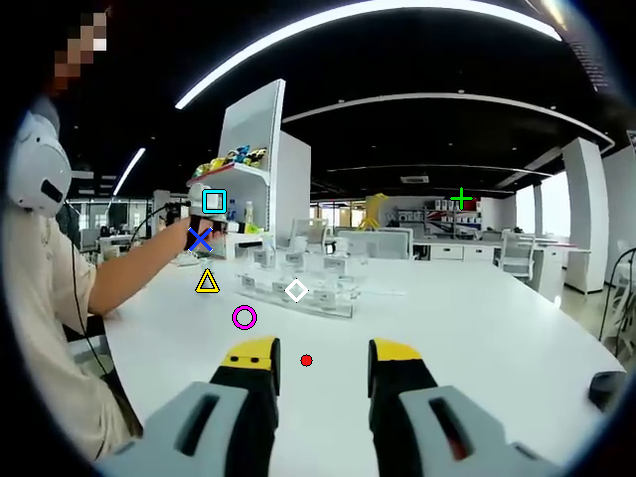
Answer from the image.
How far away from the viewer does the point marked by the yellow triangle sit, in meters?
0.500 metres.
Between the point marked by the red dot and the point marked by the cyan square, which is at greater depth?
The point marked by the cyan square.
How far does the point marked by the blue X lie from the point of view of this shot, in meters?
0.420 metres.
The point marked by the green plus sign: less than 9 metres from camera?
Yes.
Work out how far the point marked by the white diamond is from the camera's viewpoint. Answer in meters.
0.462 metres.
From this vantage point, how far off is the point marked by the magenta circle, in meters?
0.388 metres.
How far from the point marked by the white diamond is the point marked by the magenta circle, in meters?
0.133 metres.
